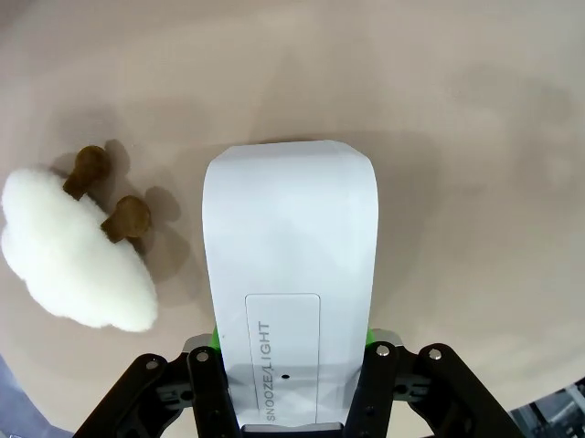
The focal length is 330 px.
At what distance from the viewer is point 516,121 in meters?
0.144

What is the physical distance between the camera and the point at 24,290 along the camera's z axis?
17.4 centimetres

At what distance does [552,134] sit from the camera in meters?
0.146

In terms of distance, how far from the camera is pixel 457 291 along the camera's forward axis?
18.0 centimetres

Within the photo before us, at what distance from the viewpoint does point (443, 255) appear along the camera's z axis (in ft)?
0.559

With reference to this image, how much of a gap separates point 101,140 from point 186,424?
0.214 meters

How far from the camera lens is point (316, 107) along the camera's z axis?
5.60 inches

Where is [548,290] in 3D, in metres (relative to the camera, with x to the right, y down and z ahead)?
(0.185, 0.048, 0.184)

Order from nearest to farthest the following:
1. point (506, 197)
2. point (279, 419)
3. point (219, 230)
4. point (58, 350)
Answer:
point (219, 230)
point (279, 419)
point (506, 197)
point (58, 350)

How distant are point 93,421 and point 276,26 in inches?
6.40

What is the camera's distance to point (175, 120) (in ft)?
0.466

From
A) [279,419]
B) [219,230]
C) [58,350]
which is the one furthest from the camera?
[58,350]

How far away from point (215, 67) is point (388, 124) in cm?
8.3

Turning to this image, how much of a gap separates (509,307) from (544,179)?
9.0 centimetres

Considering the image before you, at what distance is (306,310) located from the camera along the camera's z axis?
0.302 feet

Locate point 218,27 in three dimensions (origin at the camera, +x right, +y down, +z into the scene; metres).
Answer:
(-0.033, -0.088, 0.128)

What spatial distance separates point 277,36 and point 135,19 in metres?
0.070

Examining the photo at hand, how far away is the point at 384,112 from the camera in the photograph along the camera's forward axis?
143 mm

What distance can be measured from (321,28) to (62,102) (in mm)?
135

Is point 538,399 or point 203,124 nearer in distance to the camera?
point 203,124

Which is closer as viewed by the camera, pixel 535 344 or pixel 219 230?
pixel 219 230

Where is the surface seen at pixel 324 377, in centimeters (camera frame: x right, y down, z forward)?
(1.1, 5.1, 10.1)

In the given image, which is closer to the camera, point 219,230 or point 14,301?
point 219,230
